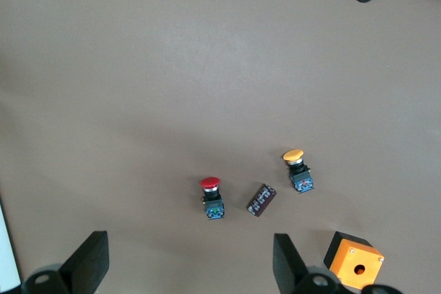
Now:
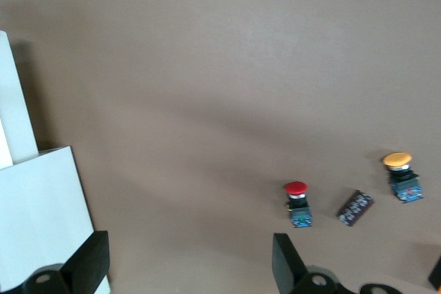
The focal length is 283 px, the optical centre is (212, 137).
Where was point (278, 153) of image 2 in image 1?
[194, 150]
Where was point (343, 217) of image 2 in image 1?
[251, 208]
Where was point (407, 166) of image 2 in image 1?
[300, 160]
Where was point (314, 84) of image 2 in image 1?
[224, 88]
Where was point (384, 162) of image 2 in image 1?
[284, 158]
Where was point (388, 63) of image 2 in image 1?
[284, 73]
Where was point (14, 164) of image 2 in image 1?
out of view
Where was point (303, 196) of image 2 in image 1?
[215, 189]
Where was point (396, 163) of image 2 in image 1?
[292, 157]
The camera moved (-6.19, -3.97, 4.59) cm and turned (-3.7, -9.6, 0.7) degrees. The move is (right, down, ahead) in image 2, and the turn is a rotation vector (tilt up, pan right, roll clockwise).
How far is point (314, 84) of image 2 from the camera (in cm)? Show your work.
Same point in image 1: (224, 88)
Lens distortion: small
Without the rotation = (224, 88) rotated by (3.7, 9.6, -0.7) degrees = (272, 67)
Shift in x = 272 - 314 = -42 px
Pixels from centre = 272 - 212 = 60 px
Depth = (focal length * move right - pixels from centre * move ahead) / shift = (283 * (-6.19) - 60 * 4.59) / (-42) = (-1751.77 - 275.4) / (-42) = -2027.17 / (-42) = 48.3 cm
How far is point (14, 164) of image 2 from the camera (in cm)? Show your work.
Same point in image 1: out of view, so can't triangulate
Depth ~ 46.4 cm
